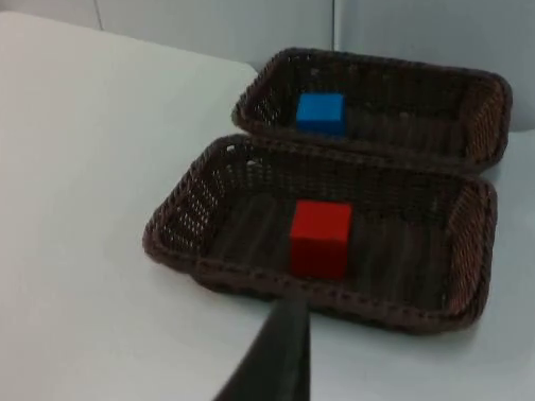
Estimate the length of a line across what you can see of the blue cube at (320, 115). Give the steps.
True size ≈ 5.3 cm
Edge pixels: (296, 115), (344, 115)
Apparent size = 344 - 296 = 48 px
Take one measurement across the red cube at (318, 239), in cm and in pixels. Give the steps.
True size ≈ 5.0 cm
Edge pixels: (290, 237), (347, 242)
Apparent size = √((347 - 290)² + (242 - 237)²) = 57 px
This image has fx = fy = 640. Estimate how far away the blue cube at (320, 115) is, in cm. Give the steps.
Depth = focal length · true size / apparent size = 640 · 5.3 / 48 = 70.7 cm
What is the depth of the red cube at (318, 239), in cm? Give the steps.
Depth = focal length · true size / apparent size = 640 · 5.0 / 57 = 56.1 cm
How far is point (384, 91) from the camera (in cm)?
80.7
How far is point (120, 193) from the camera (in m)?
0.713
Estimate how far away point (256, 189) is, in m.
0.683
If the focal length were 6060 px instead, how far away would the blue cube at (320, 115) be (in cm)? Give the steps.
Depth = focal length · true size / apparent size = 6060 · 5.3 / 48 = 669.1 cm
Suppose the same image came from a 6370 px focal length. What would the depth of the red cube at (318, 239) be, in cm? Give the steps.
Depth = focal length · true size / apparent size = 6370 · 5.0 / 57 = 558.8 cm
